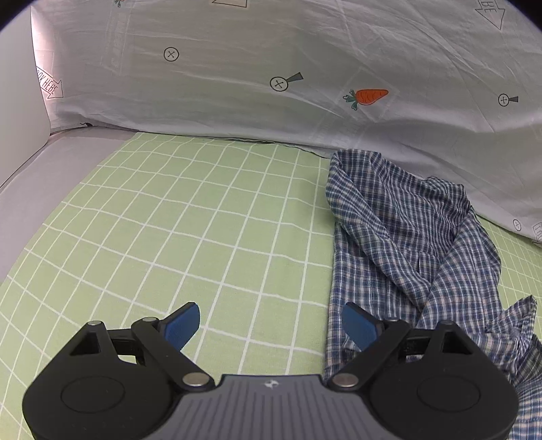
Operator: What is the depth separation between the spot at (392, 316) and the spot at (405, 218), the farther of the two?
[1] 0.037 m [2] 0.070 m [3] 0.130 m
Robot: [2]
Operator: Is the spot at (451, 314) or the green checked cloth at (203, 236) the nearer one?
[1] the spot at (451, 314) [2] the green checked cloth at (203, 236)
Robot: [1]
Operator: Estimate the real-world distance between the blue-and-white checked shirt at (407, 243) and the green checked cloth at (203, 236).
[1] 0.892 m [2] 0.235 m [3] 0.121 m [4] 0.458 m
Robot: [2]
